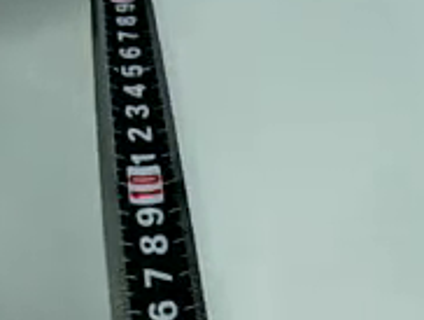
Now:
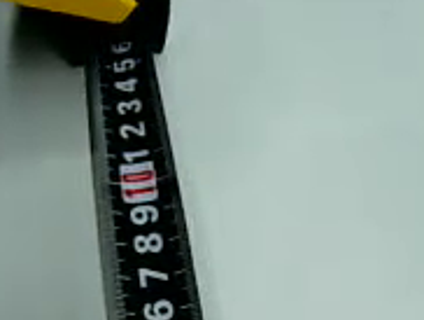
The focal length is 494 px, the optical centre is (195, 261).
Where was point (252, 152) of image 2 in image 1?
[217, 22]
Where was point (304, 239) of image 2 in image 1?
[256, 74]
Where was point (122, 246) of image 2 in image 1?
[109, 58]
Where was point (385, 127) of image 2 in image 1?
[327, 8]
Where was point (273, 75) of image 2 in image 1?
out of view
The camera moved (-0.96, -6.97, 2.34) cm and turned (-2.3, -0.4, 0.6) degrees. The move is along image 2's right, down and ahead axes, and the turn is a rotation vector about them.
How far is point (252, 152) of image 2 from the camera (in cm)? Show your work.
In image 1: (217, 22)
Lens distortion: too large to triangulate
Depth ≈ 15.8 cm
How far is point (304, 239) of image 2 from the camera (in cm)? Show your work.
In image 1: (256, 74)
Lens distortion: too large to triangulate
Depth ≈ 14.6 cm
